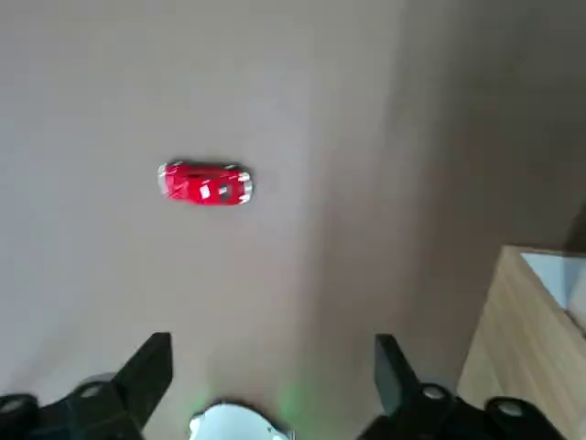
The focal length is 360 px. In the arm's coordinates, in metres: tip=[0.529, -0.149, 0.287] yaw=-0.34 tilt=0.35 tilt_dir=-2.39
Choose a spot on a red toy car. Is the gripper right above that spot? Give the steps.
Red toy car: pixel (184, 181)
Spot straight below the gripper: (332, 165)
Error right in the picture ≈ -0.175 m
Error up in the picture ≈ -0.019 m
Picture right, in the arm's axes = (cos(yaw), sin(yaw)) = (cos(-0.34), sin(-0.34)) = (0.943, -0.333)
Picture up, in the arm's axes = (-sin(yaw), cos(yaw)) = (0.333, 0.943)
Move = error right × picture right + error up × picture up = -0.175 × (0.943, -0.333) + (-0.019) × (0.333, 0.943) = (-0.171, 0.040) m
New position = tip + move = (0.529, -0.149) + (-0.171, 0.040) = (0.358, -0.109) m
Distance to move = √((-0.171)² + 0.040²) = 0.176 m
Lined up (within 0.02 m)? 0.176 ≥ 0.02, so no
